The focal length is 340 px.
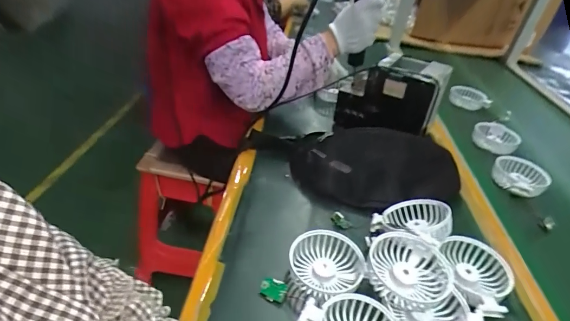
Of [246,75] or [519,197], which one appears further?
[246,75]

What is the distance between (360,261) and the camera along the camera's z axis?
42.4 cm

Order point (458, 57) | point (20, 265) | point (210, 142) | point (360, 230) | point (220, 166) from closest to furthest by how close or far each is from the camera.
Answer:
point (20, 265) → point (360, 230) → point (210, 142) → point (220, 166) → point (458, 57)

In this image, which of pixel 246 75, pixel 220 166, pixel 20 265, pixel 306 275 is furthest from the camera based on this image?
pixel 220 166

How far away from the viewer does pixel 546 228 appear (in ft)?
1.747

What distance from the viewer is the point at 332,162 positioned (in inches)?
22.38

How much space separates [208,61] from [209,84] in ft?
0.185

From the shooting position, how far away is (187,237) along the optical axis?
4.882ft

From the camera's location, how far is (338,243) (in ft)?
1.466

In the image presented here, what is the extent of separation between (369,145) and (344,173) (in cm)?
6.1

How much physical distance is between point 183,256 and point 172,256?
3.9cm

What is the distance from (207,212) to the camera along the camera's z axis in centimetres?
140.9

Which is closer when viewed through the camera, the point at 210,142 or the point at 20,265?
the point at 20,265

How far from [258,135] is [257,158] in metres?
0.046

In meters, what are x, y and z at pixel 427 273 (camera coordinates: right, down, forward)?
(0.167, 0.133, 0.396)

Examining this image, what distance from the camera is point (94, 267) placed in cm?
27.1

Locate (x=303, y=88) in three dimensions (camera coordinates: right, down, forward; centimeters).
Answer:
(4.0, -15.9, 74.8)

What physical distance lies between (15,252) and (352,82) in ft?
2.085

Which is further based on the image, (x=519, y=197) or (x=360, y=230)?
(x=519, y=197)

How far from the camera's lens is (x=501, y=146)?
2.345 feet

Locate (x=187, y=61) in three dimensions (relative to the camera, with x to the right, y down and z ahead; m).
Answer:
(-0.224, -0.229, 0.777)

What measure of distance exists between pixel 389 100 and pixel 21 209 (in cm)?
56.8

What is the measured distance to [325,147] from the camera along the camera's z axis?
22.65 inches
